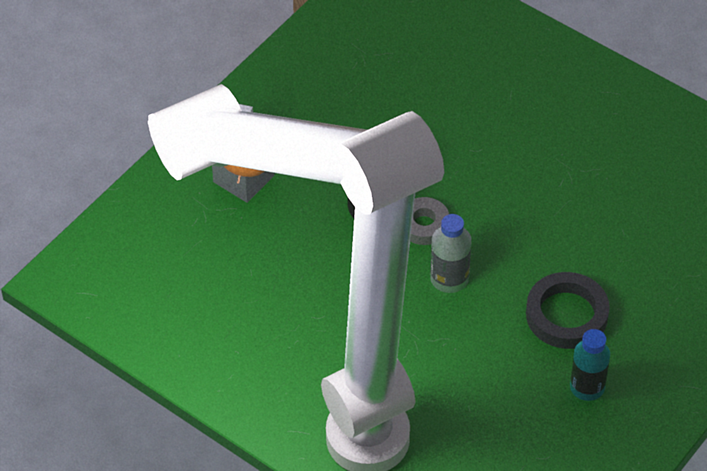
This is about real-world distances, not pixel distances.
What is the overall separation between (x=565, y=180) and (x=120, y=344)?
2.232ft

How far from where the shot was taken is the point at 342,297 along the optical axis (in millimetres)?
3052

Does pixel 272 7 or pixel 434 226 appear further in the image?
pixel 272 7

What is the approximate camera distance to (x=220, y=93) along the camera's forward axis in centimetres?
256.5

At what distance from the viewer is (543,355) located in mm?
2993

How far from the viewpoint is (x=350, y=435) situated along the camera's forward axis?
9.206 feet

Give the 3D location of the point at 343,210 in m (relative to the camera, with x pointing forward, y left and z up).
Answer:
(3.145, 0.014, 0.035)

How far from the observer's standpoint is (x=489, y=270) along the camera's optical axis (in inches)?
121.26

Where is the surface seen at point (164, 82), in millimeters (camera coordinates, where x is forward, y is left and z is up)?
(4530, 386, 313)

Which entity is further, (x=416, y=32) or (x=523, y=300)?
(x=416, y=32)

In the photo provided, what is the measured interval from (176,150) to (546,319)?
2.267ft

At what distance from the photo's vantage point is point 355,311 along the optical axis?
2.621 meters

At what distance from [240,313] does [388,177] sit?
72.6 centimetres

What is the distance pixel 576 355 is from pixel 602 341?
0.044 metres

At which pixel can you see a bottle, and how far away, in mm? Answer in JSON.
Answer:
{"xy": [590, 366], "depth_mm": 2886}

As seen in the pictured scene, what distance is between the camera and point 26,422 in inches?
158.72

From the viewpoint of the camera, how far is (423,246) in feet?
10.190

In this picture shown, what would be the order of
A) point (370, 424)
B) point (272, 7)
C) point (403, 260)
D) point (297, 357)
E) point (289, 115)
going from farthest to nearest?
point (272, 7), point (289, 115), point (297, 357), point (370, 424), point (403, 260)
